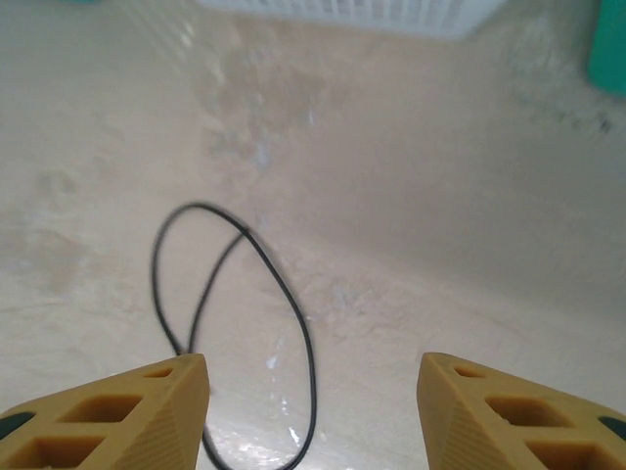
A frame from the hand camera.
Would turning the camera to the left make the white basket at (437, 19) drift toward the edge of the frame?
yes
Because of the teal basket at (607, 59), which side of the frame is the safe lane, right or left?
left
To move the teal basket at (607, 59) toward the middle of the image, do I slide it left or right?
left
